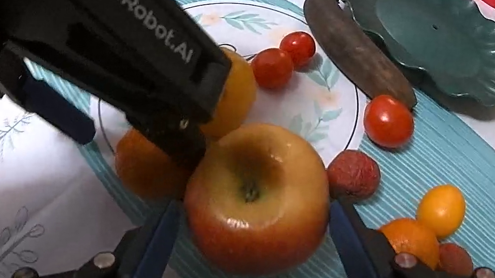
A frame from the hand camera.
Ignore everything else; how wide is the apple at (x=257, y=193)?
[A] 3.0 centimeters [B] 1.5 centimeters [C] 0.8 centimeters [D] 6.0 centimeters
D
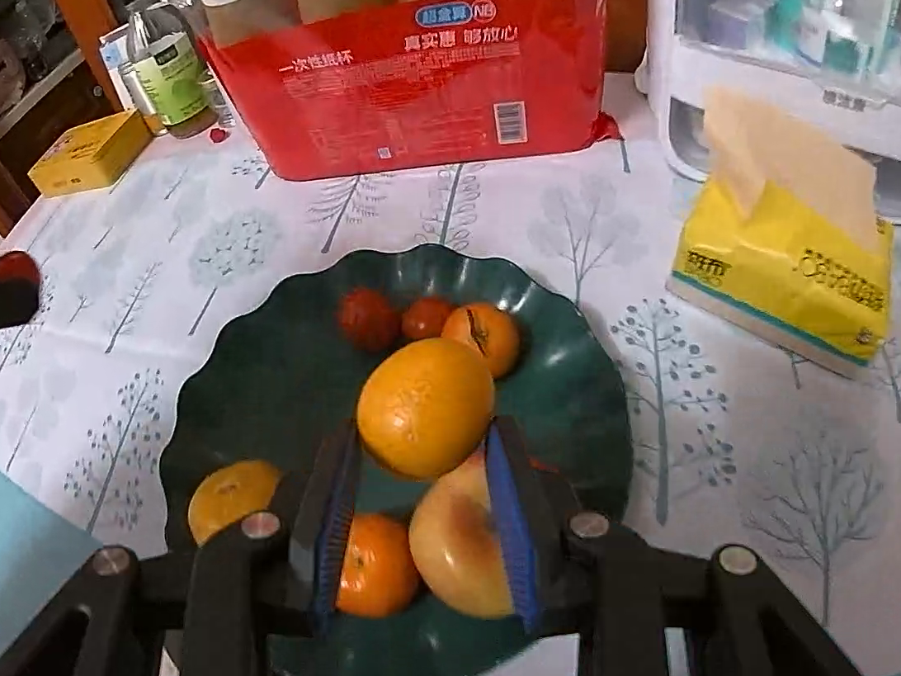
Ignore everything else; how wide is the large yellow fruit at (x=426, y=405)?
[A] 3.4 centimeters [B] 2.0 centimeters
A
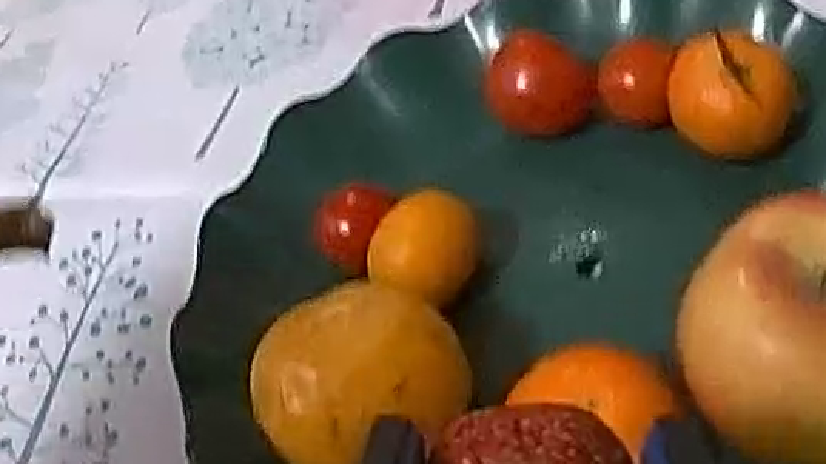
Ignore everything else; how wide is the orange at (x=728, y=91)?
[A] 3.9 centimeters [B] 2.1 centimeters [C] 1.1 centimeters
A
